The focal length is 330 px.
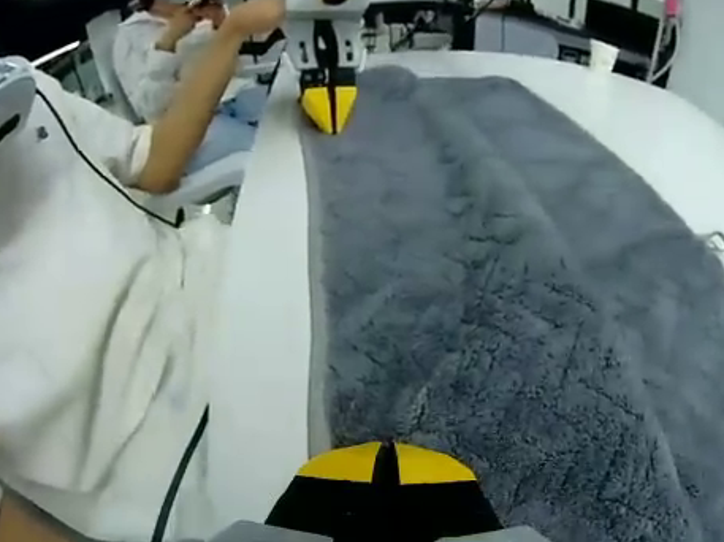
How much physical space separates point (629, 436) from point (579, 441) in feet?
0.084

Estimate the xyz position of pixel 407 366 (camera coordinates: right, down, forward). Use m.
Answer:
(0.019, 0.041, 0.137)

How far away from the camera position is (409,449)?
94 millimetres

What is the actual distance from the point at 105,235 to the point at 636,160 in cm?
54.7

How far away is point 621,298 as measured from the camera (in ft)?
0.464

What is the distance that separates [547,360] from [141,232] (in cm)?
36.0

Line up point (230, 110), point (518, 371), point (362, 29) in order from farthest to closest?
point (230, 110)
point (362, 29)
point (518, 371)

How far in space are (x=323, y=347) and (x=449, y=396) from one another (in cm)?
6.1

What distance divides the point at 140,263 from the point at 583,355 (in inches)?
13.39

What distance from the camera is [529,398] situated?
0.384 ft

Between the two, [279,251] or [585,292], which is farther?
[279,251]

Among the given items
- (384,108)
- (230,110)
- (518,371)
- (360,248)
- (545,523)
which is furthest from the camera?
(230,110)

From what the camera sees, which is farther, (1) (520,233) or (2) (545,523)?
(1) (520,233)

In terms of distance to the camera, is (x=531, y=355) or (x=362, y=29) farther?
(x=362, y=29)

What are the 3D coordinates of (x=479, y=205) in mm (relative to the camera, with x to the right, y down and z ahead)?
(74, -43, 202)

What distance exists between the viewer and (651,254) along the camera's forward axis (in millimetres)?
162

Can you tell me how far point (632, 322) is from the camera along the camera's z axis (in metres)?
0.130

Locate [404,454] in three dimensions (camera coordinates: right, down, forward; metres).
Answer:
(0.013, 0.056, 0.092)

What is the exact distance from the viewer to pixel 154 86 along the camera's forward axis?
703mm

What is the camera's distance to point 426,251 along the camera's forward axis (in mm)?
185

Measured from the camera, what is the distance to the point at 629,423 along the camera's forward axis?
0.317 feet

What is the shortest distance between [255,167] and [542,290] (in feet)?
0.816

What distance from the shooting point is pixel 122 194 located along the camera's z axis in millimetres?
316
